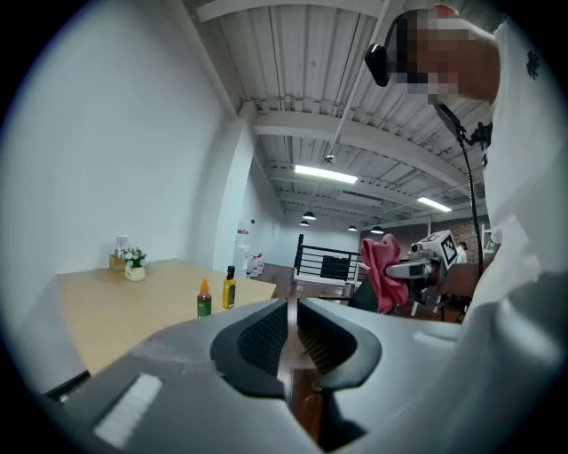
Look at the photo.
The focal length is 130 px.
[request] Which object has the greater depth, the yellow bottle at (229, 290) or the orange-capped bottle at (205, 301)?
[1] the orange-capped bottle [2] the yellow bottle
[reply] [2]
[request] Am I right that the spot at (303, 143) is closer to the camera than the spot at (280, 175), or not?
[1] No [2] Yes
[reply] [2]
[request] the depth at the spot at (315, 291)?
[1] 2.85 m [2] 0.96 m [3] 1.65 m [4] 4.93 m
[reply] [1]
